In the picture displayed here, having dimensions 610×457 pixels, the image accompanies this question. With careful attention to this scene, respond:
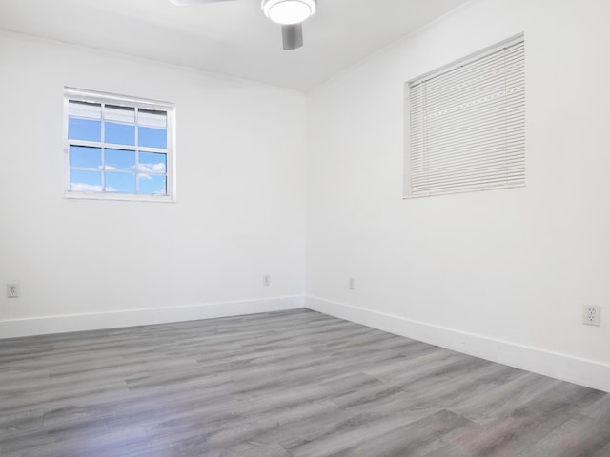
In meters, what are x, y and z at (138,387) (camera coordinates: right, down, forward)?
(-0.90, 0.87, 2.09)

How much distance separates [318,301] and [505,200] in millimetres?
2357

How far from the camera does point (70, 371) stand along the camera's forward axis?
235 centimetres

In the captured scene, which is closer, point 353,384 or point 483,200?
point 353,384

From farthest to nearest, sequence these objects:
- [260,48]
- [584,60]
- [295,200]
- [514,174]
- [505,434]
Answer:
[295,200]
[260,48]
[514,174]
[584,60]
[505,434]

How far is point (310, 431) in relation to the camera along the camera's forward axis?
1.60 m

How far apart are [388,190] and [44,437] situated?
2.84 meters

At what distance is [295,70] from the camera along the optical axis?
13.0 feet

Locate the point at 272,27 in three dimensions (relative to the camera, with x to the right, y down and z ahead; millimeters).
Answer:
(-262, -1606, 3066)

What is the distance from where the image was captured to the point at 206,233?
156 inches

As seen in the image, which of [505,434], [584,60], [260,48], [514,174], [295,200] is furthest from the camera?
[295,200]

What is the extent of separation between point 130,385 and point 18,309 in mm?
1737

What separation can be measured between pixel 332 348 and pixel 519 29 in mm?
2471

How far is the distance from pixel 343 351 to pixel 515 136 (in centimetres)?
186

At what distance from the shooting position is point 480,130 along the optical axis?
2719 mm

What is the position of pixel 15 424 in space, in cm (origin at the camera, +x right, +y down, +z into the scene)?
(-125, 85, 167)

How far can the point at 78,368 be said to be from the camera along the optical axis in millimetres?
2400

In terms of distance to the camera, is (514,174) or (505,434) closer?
(505,434)

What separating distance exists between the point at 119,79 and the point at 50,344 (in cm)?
236

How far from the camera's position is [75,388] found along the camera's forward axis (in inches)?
81.9

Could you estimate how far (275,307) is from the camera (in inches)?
171

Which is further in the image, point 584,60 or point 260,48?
point 260,48

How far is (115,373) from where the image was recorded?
2.31 m
